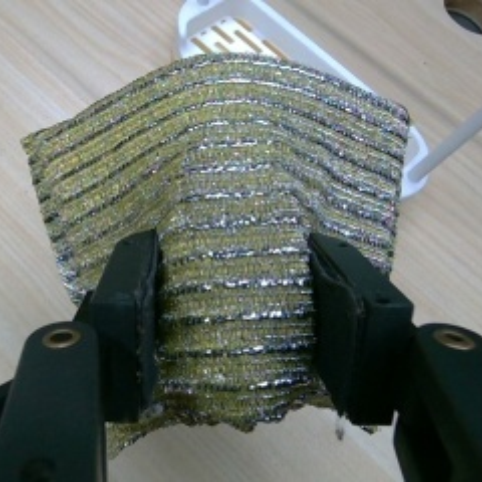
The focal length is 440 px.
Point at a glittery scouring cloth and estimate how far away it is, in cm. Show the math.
Position in the image: (237, 155)
Edge pixels: (194, 58), (293, 406)
Size in the image = sqrt((293 - 194)^2 + (406 - 58)^2) = 362 px
Physical size: about 8.8 cm
Depth = focal length * physical size / size in the image = 440 * 8.8 / 362 = 10.7 cm
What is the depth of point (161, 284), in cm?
8.9
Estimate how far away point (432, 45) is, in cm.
31.8
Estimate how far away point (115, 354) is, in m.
0.074
